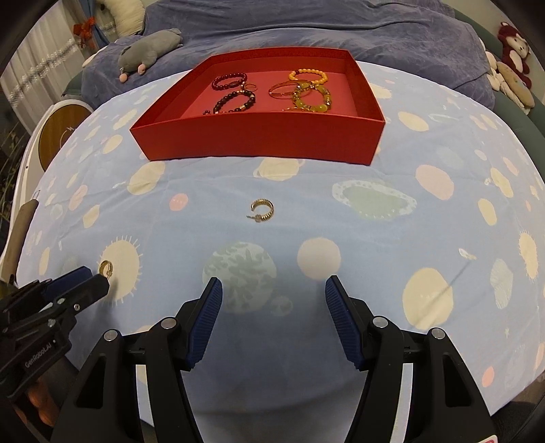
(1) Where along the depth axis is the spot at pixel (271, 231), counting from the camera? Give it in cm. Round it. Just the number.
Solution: 15
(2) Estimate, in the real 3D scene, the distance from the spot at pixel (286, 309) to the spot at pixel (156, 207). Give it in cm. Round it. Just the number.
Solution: 14
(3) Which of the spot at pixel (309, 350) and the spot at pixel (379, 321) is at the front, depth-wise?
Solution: spot at pixel (379, 321)
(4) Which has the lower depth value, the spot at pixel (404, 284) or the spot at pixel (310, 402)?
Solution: spot at pixel (310, 402)
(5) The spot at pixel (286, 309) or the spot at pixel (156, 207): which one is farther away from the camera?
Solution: spot at pixel (156, 207)
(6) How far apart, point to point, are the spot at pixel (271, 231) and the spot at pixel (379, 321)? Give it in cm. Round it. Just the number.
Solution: 10
